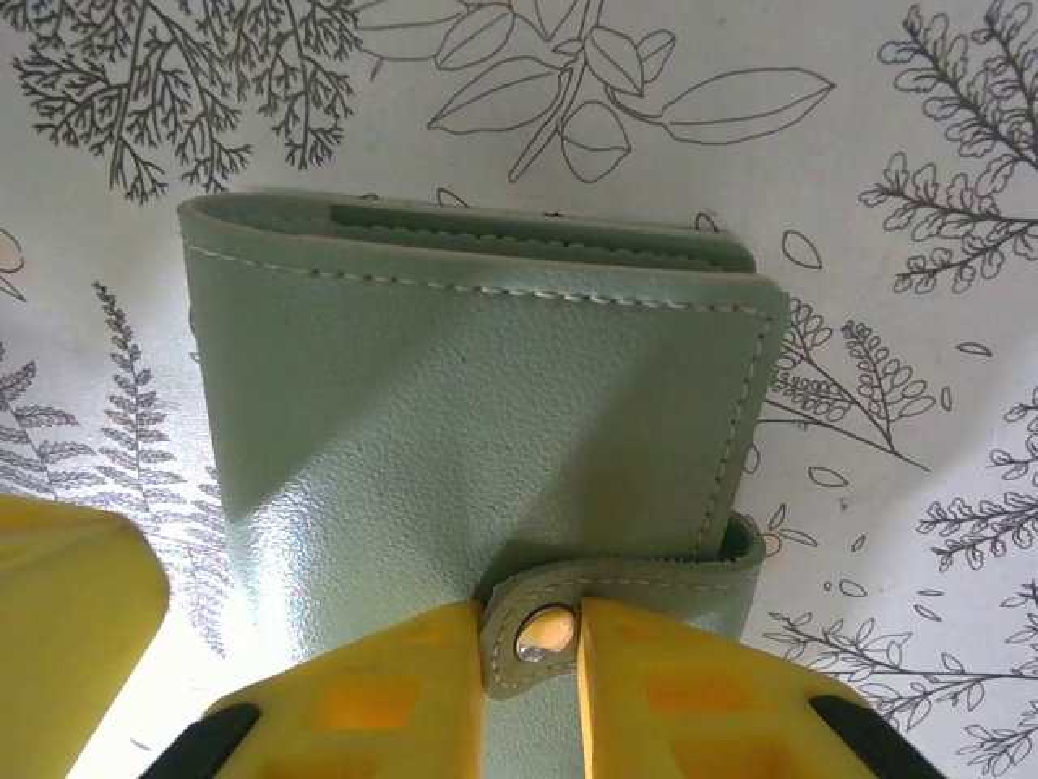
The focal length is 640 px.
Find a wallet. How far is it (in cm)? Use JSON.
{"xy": [495, 409], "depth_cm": 7.9}
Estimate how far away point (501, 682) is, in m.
0.09
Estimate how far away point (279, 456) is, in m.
0.09
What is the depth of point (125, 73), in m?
0.08
